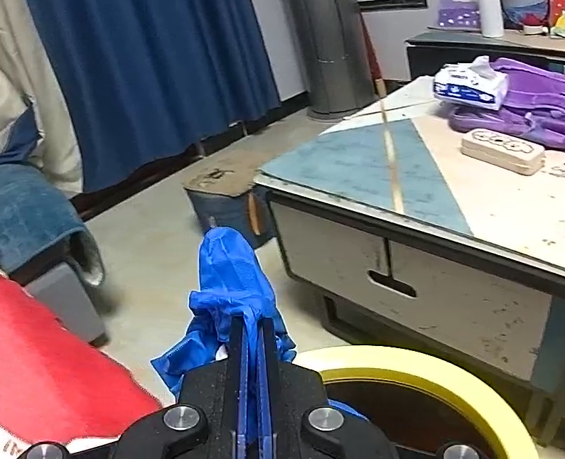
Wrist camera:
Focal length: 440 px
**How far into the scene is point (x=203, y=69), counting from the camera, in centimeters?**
Its depth is about 207.5 centimeters.

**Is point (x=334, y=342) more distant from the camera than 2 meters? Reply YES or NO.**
NO.

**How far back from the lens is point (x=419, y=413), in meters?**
It's about 0.315 meters away.

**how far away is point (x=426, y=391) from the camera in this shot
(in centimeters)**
Approximately 30.5 centimeters.

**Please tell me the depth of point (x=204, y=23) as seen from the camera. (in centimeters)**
201.0 centimeters.

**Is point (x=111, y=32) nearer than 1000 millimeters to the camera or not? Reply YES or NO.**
NO.

